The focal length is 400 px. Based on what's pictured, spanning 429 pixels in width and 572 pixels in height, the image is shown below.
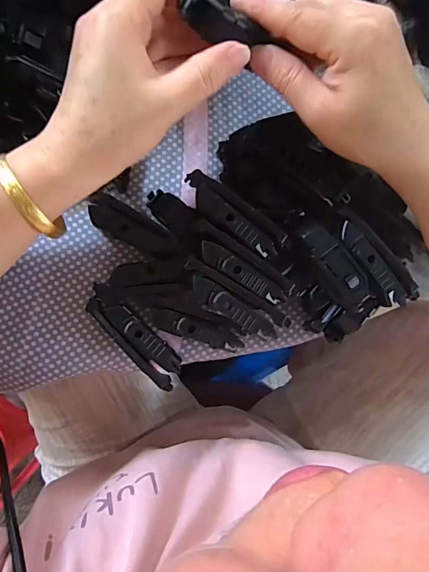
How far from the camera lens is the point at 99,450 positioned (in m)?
0.403

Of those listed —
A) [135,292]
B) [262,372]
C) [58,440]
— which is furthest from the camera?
[262,372]

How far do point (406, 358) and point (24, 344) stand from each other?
34.6 centimetres

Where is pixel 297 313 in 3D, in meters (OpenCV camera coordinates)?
(0.061, 0.019, 0.298)

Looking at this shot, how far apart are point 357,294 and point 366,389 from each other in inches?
8.22

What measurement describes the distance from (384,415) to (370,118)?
1.028 ft

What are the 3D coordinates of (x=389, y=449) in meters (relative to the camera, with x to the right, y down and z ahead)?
(0.178, 0.166, 0.417)

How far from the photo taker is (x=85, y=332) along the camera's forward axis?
279 millimetres

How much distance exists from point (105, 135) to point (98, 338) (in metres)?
0.143

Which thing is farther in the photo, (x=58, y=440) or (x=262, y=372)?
(x=262, y=372)

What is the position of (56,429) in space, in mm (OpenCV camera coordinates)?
(-155, 139, 386)

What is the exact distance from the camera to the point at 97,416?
0.387 meters

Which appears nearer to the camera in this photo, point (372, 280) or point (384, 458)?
point (372, 280)

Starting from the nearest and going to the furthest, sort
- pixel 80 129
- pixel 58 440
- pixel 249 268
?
pixel 80 129
pixel 249 268
pixel 58 440

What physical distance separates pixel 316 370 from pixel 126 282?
30.2 cm

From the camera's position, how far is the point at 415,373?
1.295ft

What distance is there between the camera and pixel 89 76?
0.617 feet

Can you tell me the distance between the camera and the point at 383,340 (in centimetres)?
43.0

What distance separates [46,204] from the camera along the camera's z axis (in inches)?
8.28

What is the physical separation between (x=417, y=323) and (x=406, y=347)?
0.026 metres

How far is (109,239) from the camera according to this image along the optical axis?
287mm

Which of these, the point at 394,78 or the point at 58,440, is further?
the point at 58,440

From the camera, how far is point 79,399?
372 mm
